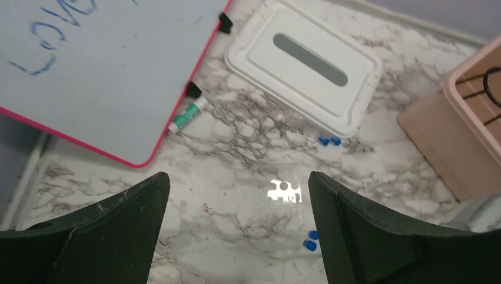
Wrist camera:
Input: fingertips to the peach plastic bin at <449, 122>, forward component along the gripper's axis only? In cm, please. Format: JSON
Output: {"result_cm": 21.2}
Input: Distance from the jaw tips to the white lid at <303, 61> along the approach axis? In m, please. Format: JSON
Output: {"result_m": 0.366}
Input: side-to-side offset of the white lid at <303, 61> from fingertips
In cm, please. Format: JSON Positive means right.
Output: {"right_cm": 10.9}
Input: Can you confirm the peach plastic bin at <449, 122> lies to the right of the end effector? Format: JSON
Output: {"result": true}
